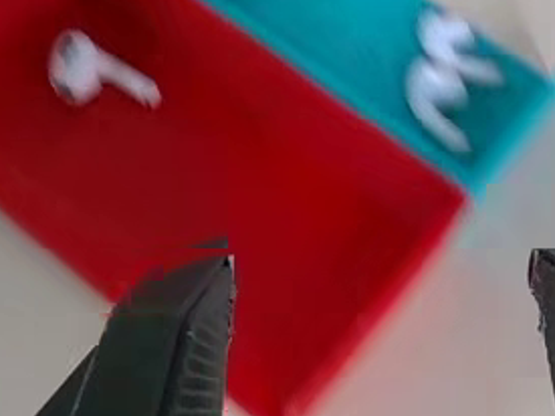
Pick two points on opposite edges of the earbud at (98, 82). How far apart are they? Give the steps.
True size: about 1.6 cm
Edge pixels: (86, 102), (116, 58)
Apparent size = sqrt((116 - 86)^2 + (102 - 58)^2) = 53 px
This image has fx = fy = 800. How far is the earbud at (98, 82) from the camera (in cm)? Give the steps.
Depth = focal length * true size / apparent size = 800 * 1.6 / 53 = 24.2 cm
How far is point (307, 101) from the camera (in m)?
0.231
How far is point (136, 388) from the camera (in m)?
0.068
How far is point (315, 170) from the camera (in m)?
0.246
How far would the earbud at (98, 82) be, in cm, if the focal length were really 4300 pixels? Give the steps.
Depth = focal length * true size / apparent size = 4300 * 1.6 / 53 = 129.8 cm
